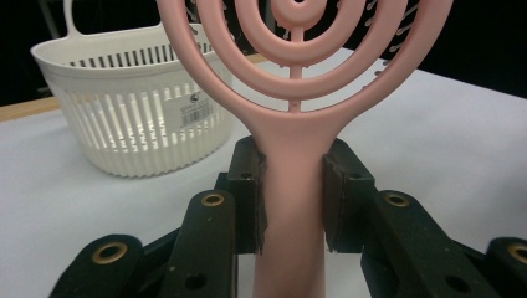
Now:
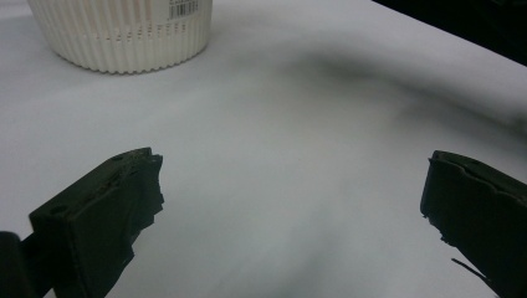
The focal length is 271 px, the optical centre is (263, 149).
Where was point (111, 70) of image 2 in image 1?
[129, 175]
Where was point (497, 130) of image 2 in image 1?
out of view
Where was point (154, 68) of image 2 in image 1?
[172, 169]
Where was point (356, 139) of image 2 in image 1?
hidden
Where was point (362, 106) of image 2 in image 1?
hidden
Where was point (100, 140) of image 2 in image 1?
hidden
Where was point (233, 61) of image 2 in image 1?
hidden
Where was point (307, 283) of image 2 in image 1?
out of view
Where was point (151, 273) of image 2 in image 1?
out of view
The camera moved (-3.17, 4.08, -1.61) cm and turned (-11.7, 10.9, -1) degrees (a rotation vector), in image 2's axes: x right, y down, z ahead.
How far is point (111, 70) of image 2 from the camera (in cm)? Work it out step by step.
Same point in image 1: (129, 175)
Lens distortion: small
Without the rotation = (129, 175) rotated by (11.7, -10.9, 1) degrees = (57, 116)
Disparity in x = 57 - 111 = -54 px
Pixels from centre = 57 - 263 = -206 px
Depth = (focal length * move right - pixels from centre * move ahead) / disparity = (271 * (-3.17) - (-206) * (-1.61)) / (-54) = (-859.07 - 331.66) / (-54) = -1190.73 / (-54) = 22.1 cm
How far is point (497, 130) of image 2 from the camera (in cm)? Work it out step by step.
Same point in image 1: out of view, so can't triangulate
Depth by eye ≈ 28.5 cm
